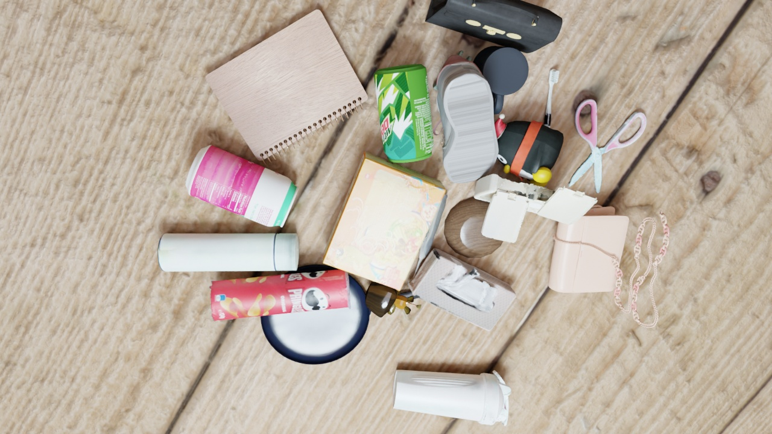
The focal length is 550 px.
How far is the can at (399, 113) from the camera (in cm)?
88.5
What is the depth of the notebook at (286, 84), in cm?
89.4
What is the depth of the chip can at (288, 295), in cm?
95.1
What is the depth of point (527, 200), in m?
0.832
